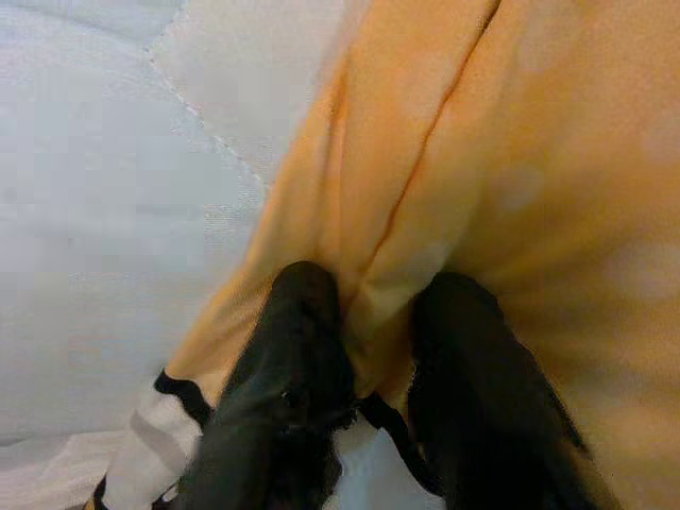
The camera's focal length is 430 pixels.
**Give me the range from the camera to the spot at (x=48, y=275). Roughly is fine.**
10 cm

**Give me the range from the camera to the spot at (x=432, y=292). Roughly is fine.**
8 cm

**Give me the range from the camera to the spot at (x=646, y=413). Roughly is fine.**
8 cm

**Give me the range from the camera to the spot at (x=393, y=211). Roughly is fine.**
8 cm

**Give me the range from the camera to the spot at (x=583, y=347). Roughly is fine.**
8 cm

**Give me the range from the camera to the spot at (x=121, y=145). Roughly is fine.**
9 cm

